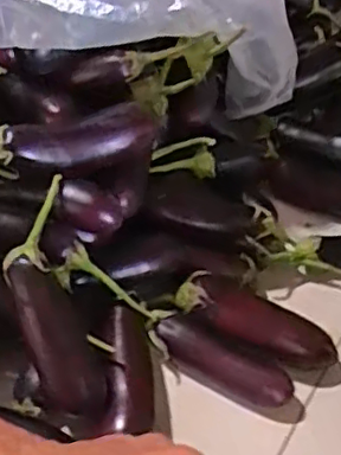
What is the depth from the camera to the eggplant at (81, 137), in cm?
77.1
